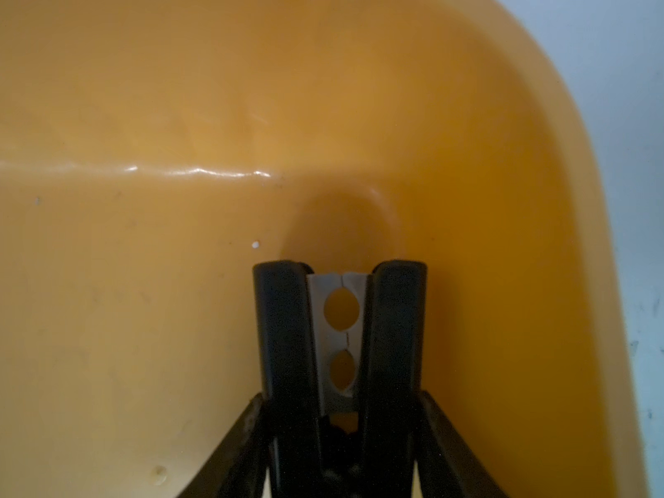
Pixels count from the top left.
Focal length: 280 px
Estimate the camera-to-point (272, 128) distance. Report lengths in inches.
Roughly 3.8 in

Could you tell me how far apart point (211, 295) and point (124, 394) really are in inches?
Roughly 1.7 in

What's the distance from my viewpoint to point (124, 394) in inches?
Roughly 4.0 in

